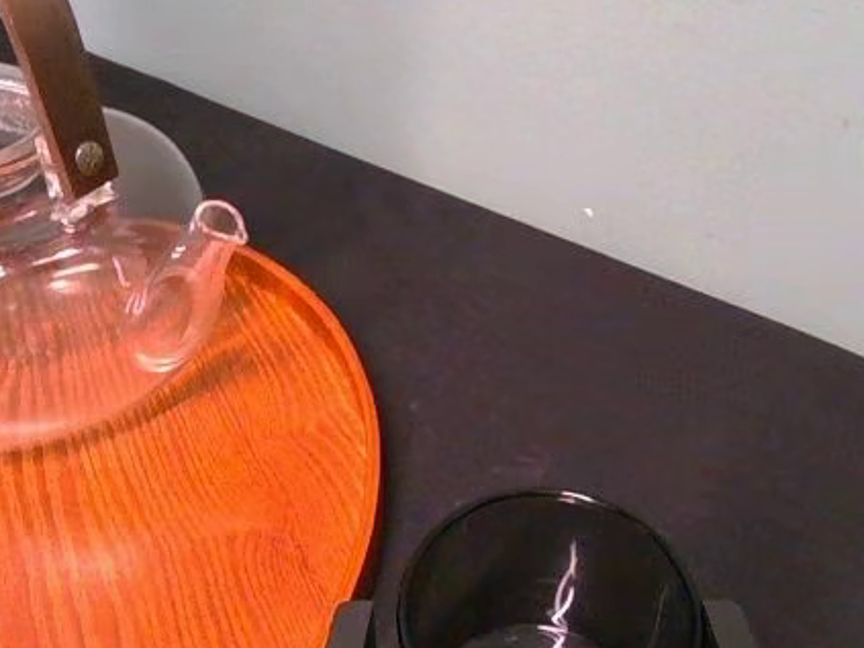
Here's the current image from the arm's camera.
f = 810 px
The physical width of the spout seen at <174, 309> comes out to 2.4 centimetres.
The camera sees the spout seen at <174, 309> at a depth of 25.7 centimetres.
